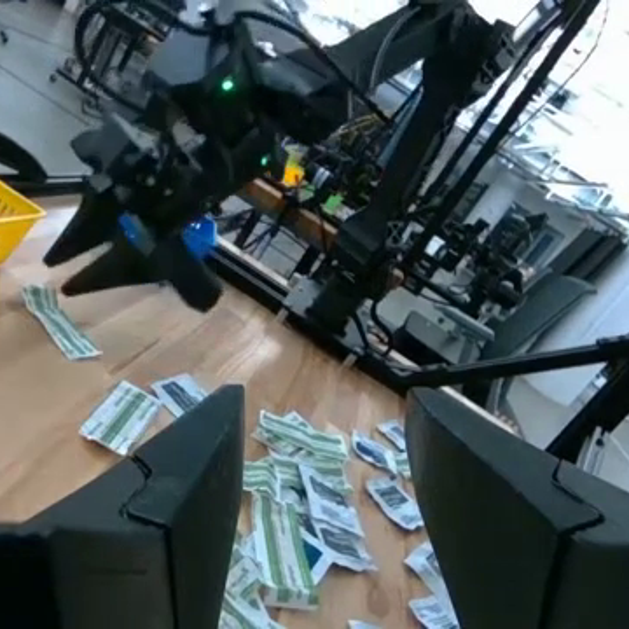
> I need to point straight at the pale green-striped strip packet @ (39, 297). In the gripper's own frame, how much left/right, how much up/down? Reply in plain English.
It's 20.5 centimetres left and 8.6 centimetres down in the gripper's frame.
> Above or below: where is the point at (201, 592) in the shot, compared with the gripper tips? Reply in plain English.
The point at (201, 592) appears below the gripper tips in the shot.
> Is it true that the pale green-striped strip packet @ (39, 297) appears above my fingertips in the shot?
Yes.
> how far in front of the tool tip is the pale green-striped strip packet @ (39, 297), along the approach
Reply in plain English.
It's 34.5 centimetres.
